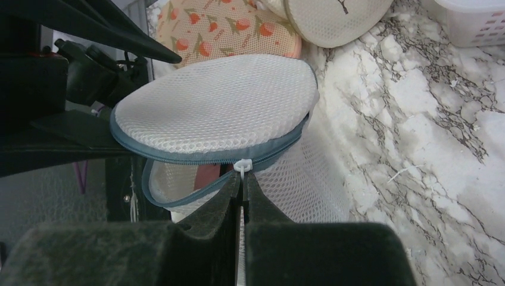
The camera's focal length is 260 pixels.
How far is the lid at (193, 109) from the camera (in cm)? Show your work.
Actual size ≈ 14.1 cm
Opposite edges: (111, 122), (316, 90)
Size in pixels = √((316 - 111)² + (122 - 90)²) = 207 px
Depth = focal length · actual size / size in pixels = 260 · 14.1 / 207 = 17.7 cm
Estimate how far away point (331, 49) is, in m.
0.36
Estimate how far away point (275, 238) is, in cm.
3.3
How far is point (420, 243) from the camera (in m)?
0.25
